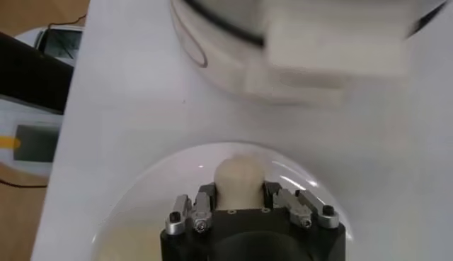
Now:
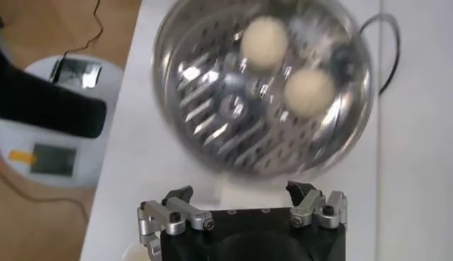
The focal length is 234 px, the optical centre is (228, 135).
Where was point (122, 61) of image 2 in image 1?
hidden
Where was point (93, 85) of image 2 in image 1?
hidden
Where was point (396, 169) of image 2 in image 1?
out of view
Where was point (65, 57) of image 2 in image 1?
[50, 27]
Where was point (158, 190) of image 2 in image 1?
[154, 132]
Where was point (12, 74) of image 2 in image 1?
out of view
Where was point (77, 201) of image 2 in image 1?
hidden
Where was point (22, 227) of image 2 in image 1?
[13, 228]
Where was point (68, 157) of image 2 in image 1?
[56, 139]
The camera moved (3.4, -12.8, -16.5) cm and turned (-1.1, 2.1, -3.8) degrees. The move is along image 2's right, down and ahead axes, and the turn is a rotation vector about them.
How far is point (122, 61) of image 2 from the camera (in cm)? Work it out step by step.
In image 1: hidden, so can't triangulate
Depth ~ 126.3 cm
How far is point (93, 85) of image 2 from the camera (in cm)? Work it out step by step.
In image 1: hidden, so can't triangulate
Depth ~ 100.3 cm
